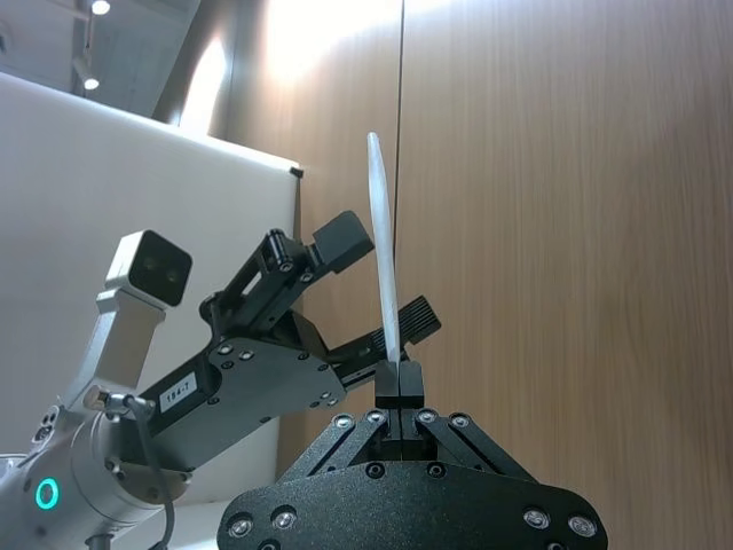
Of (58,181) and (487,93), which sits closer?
(487,93)

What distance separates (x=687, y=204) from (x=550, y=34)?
0.794 ft

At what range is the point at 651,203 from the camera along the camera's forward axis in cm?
36.9

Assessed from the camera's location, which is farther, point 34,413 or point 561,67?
point 34,413

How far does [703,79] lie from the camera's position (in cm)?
34.8

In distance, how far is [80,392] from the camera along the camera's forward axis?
24.9 centimetres

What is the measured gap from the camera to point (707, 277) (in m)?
0.331

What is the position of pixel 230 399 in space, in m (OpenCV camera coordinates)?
(-0.061, 0.055, 0.200)

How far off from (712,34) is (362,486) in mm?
430

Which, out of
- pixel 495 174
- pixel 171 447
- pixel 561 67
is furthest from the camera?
pixel 495 174

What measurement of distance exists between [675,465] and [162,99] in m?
3.673

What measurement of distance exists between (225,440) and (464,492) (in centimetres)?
14.9

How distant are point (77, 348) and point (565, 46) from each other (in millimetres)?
790

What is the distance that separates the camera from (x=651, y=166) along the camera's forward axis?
1.223ft

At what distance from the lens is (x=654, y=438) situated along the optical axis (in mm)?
348

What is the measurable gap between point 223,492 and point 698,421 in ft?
2.508

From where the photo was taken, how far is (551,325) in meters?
0.434

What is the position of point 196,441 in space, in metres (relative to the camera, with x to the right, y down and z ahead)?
(-0.081, 0.079, 0.211)

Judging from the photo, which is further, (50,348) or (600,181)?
(50,348)

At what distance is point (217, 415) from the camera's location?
20.3cm

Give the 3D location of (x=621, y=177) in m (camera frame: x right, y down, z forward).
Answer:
(0.222, -0.086, 0.393)

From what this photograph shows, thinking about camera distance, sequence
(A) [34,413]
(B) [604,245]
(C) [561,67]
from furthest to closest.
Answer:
(A) [34,413]
(C) [561,67]
(B) [604,245]

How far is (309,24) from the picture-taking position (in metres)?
1.034
